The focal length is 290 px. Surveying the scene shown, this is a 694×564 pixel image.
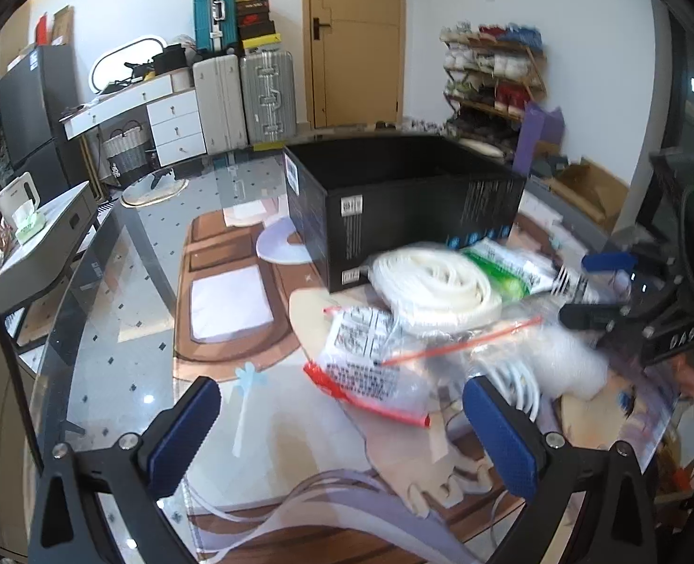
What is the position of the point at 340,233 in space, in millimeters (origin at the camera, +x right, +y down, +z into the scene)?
(-4, -28, 167)

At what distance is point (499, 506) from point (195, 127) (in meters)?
2.128

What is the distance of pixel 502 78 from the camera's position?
44.29 inches

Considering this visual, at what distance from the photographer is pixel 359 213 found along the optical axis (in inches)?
6.43

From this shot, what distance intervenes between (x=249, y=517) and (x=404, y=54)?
303.9 cm

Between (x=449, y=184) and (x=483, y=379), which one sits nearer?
(x=483, y=379)

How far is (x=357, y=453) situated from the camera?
11.9cm

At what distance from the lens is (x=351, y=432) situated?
0.128m

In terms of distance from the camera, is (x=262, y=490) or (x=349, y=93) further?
(x=349, y=93)

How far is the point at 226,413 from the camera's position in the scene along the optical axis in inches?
5.18

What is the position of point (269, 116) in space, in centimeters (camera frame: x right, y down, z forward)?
(-51.2, -111.1, 166.6)

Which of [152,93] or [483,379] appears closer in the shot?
[483,379]

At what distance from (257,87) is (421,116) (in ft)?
4.838

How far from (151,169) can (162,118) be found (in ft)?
1.281

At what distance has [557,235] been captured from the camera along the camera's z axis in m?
0.275

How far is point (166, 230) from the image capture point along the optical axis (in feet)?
0.930

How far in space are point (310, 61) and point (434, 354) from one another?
257.5 centimetres

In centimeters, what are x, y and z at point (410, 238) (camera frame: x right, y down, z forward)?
(4.3, -2.9, 19.2)

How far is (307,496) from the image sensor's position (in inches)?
4.05

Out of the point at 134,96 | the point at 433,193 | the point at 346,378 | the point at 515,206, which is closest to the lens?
the point at 346,378

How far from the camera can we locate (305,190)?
0.625ft

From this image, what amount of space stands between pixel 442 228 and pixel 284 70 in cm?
191.3

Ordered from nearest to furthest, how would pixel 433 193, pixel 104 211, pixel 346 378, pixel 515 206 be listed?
pixel 346 378 < pixel 433 193 < pixel 515 206 < pixel 104 211
